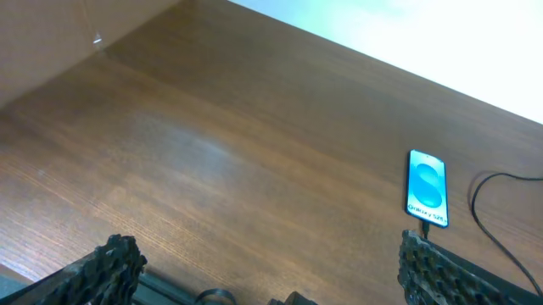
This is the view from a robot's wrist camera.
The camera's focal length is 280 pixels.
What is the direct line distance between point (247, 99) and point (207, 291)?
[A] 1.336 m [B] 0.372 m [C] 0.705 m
B
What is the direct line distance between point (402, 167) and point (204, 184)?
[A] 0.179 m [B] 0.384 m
B
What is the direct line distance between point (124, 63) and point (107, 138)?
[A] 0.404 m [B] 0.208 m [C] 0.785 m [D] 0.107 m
B
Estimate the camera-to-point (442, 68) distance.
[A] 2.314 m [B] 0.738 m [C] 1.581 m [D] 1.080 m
B
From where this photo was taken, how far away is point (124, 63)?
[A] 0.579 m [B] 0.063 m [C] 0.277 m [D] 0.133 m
A
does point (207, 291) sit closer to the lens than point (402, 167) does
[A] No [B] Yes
B
